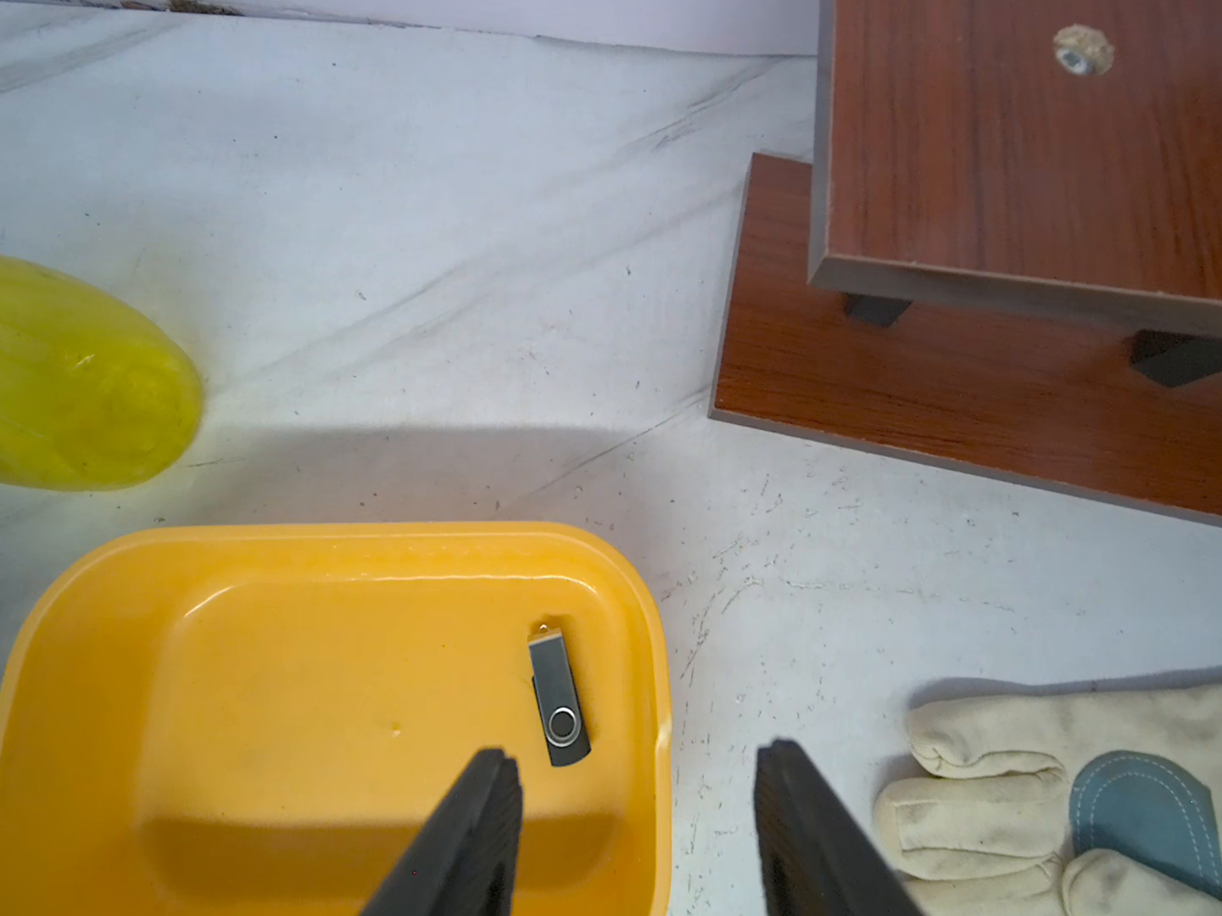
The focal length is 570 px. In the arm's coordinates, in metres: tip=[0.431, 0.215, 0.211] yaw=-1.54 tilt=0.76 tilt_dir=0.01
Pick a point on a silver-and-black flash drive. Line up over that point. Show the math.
Silver-and-black flash drive: at (558, 703)
Where the gripper would land: (627, 686)
Offset right in the image ≈ -0.032 m
Offset up in the image ≈ -0.007 m
Image right, in the arm's axes = (cos(yaw), sin(yaw)) = (cos(-1.54), sin(-1.54)) = (0.031, -1.000)
Image up, in the arm's axes = (-sin(yaw), cos(yaw)) = (1.000, 0.031)
Move = offset right × image right + offset up × image up = -0.032 × (0.031, -1.000) + (-0.007) × (1.000, 0.031) = (-0.008, 0.032) m
New position = tip + move = (0.431, 0.215) + (-0.008, 0.032) = (0.423, 0.247) m
Length of the move = √((-0.008)² + 0.032²) = 0.033 m
Already lined up (within 0.02 m)? 0.033 ≥ 0.02, so no
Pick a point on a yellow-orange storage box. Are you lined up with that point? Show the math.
Yellow-orange storage box: at (270, 745)
Where the gripper would land: (627, 686)
Offset right in the image ≈ -0.165 m
Offset up in the image ≈ -0.026 m
Image right, in the arm's axes = (cos(yaw), sin(yaw)) = (cos(-1.54), sin(-1.54)) = (0.031, -1.000)
Image up, in the arm's axes = (-sin(yaw), cos(yaw)) = (1.000, 0.031)
Move = offset right × image right + offset up × image up = -0.165 × (0.031, -1.000) + (-0.026) × (1.000, 0.031) = (-0.031, 0.164) m
New position = tip + move = (0.431, 0.215) + (-0.031, 0.164) = (0.400, 0.379) m
Length of the move = √((-0.031)² + 0.164²) = 0.167 m
Lined up (within 0.02 m)? 0.167 ≥ 0.02, so no
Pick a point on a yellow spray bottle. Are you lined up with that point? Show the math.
Yellow spray bottle: at (5, 366)
Where the gripper would land: (627, 686)
Offset right in the image ≈ -0.245 m
Offset up in the image ≈ 0.112 m
Image right, in the arm's axes = (cos(yaw), sin(yaw)) = (cos(-1.54), sin(-1.54)) = (0.031, -1.000)
Image up, in the arm's axes = (-sin(yaw), cos(yaw)) = (1.000, 0.031)
Move = offset right × image right + offset up × image up = -0.245 × (0.031, -1.000) + 0.112 × (1.000, 0.031) = (0.104, 0.248) m
New position = tip + move = (0.431, 0.215) + (0.104, 0.248) = (0.535, 0.463) m
Length of the move = √(0.104² + 0.248²) = 0.269 m
Lined up (within 0.02 m)? 0.269 ≥ 0.02, so no
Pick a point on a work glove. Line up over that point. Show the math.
Work glove: at (1152, 835)
Where the gripper would land: (627, 686)
Offset right in the image ≈ 0.243 m
Offset up in the image ≈ -0.059 m
Image right, in the arm's axes = (cos(yaw), sin(yaw)) = (cos(-1.54), sin(-1.54)) = (0.031, -1.000)
Image up, in the arm's axes = (-sin(yaw), cos(yaw)) = (1.000, 0.031)
Move = offset right × image right + offset up × image up = 0.243 × (0.031, -1.000) + (-0.059) × (1.000, 0.031) = (-0.051, -0.245) m
New position = tip + move = (0.431, 0.215) + (-0.051, -0.245) = (0.380, -0.030) m
Length of the move = √((-0.051)² + (-0.245)²) = 0.250 m
Already lined up (within 0.02 m)? 0.250 ≥ 0.02, so no
